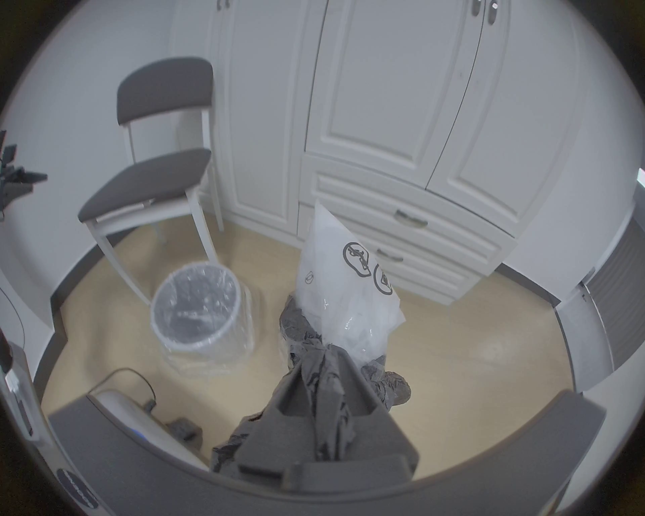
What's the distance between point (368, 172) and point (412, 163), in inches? roughly 5.2 inches
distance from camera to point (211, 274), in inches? roughly 16.3 inches
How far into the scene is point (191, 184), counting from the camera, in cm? roughly 32.6 centimetres
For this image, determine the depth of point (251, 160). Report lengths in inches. roughly 23.7 inches
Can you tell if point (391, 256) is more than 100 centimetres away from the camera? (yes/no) no
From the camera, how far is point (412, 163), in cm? roughly 43.1 centimetres
